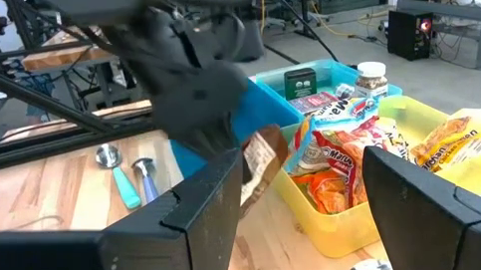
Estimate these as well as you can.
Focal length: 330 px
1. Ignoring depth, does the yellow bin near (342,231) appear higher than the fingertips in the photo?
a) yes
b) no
b
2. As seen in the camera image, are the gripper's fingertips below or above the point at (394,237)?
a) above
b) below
a
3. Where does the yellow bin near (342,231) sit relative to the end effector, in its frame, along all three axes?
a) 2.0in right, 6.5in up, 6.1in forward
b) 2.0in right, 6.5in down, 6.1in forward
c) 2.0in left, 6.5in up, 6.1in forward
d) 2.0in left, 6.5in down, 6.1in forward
b
